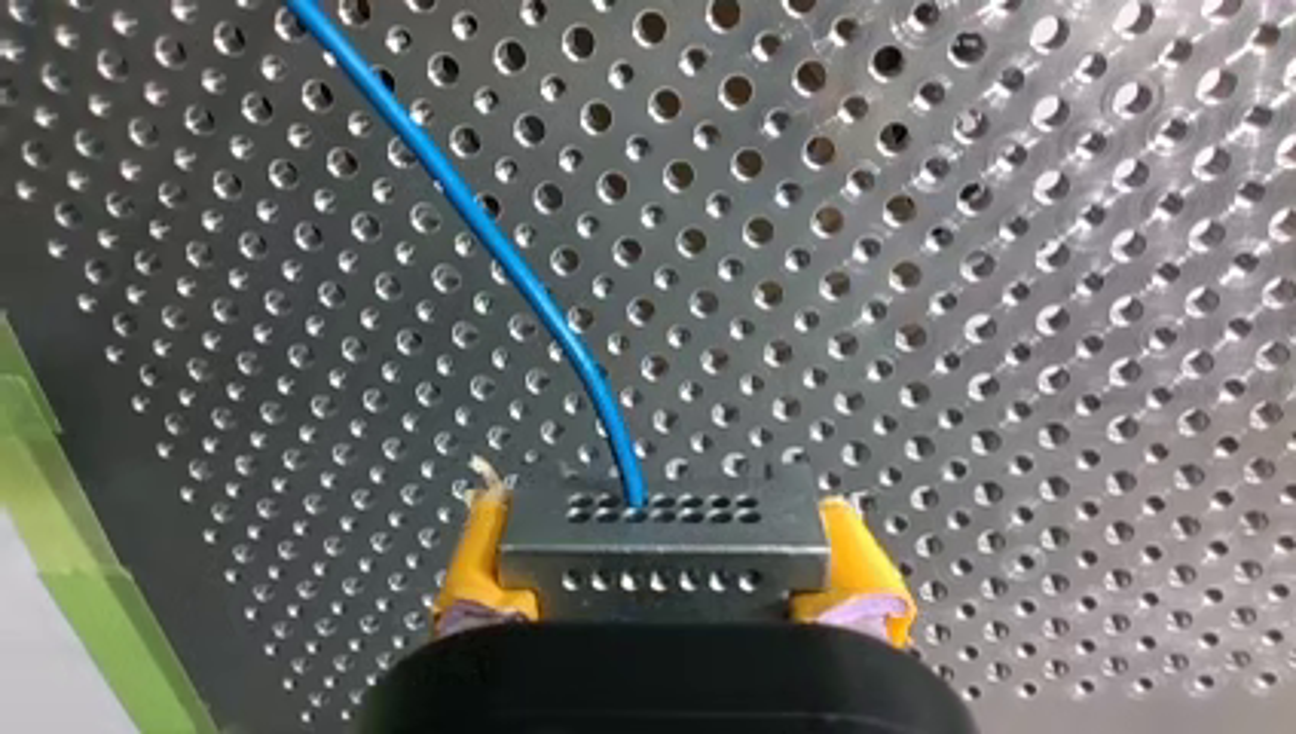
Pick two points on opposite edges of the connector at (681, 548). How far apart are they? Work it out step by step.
True size ~ 4.3 cm
Opposite edges: (502, 553), (826, 544)
Apparent size = sqrt((826 - 502)**2 + (553 - 544)**2) = 324 px
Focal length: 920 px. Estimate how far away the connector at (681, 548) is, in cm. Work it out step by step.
Depth = focal length * true size / apparent size = 920 * 4.3 / 324 = 12.2 cm
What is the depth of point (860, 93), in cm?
24.8
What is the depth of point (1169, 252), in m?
0.257
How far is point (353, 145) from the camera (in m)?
0.275
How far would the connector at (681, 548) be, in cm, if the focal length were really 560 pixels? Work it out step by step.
Depth = focal length * true size / apparent size = 560 * 4.3 / 324 = 7.4 cm
